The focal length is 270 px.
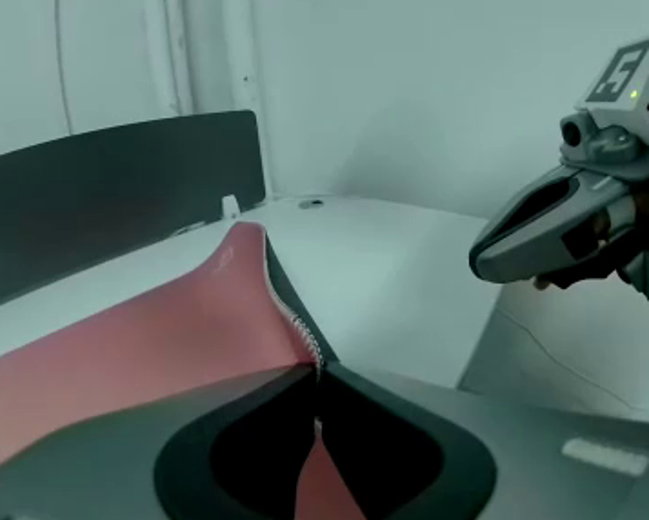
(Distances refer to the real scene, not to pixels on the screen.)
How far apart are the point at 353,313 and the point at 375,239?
21.2 centimetres

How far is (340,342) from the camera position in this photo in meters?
0.276

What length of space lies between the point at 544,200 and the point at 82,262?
0.685 m

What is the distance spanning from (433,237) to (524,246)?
356 mm

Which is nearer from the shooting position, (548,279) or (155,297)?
(548,279)

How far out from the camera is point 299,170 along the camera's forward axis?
2.934 ft

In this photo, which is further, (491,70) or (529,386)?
(529,386)

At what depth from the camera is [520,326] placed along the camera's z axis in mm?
666

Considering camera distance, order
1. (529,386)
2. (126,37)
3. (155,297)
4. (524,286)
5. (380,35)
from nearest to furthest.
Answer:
1. (155,297)
2. (126,37)
3. (380,35)
4. (524,286)
5. (529,386)

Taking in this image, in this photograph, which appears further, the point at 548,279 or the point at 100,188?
the point at 100,188

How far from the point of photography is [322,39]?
641 mm

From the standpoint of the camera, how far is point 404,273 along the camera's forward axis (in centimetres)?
38.5

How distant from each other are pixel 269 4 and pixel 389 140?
57.9 cm

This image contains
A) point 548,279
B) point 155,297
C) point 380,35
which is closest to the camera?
point 548,279

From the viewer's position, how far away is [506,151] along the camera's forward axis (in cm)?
52.0

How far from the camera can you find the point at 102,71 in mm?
409

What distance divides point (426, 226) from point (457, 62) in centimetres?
38.3

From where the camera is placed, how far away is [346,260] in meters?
0.429

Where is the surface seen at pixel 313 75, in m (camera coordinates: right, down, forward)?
(-0.028, -0.548, 0.710)

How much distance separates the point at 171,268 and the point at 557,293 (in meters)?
0.864

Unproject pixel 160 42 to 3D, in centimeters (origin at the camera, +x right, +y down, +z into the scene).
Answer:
(-34.0, -45.1, 41.5)

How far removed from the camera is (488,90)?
0.483m

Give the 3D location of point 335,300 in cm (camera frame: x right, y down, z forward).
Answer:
(1.4, 5.1, 34.0)
